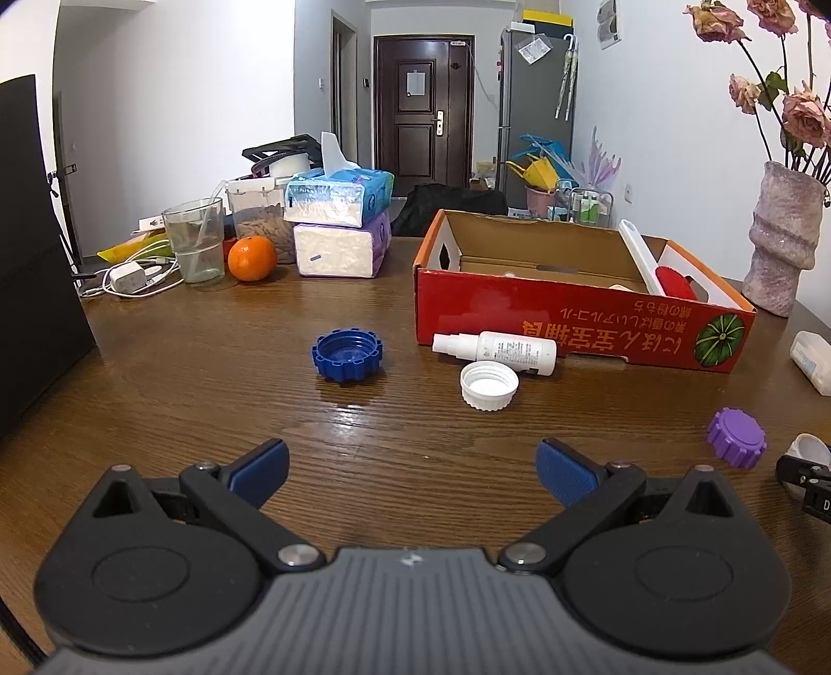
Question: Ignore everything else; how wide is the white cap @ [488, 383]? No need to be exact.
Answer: 4 cm.

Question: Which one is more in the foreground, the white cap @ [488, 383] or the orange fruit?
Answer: The white cap.

